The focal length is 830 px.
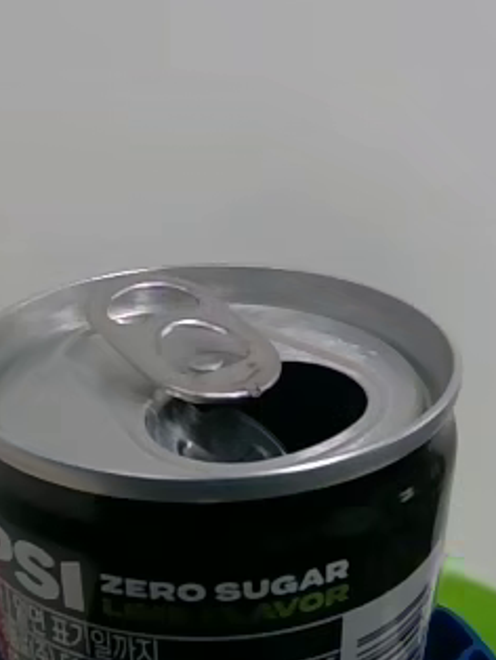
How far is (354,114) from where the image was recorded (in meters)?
0.435

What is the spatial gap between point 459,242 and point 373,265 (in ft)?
0.202

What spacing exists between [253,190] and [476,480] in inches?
10.39

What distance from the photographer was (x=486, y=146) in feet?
1.579

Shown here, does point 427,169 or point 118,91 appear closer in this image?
point 118,91

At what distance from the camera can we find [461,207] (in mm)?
484

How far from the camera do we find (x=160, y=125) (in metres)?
0.387

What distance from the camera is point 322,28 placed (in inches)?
16.36

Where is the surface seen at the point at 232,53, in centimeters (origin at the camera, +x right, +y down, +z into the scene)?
(-0.8, -13.2, 39.6)

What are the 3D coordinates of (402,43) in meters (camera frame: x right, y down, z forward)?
(0.081, -0.151, 0.439)

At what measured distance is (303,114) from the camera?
421mm

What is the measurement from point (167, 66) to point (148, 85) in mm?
13

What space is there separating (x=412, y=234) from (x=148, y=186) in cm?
16.3

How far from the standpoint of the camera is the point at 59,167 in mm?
370

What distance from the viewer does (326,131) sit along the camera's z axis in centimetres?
43.0

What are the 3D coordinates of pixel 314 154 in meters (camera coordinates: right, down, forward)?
(0.034, -0.091, 0.430)

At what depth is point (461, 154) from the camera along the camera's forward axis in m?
0.474

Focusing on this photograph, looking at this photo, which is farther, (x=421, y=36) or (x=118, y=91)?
(x=421, y=36)

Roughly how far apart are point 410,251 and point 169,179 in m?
0.155

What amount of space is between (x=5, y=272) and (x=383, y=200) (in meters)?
0.208
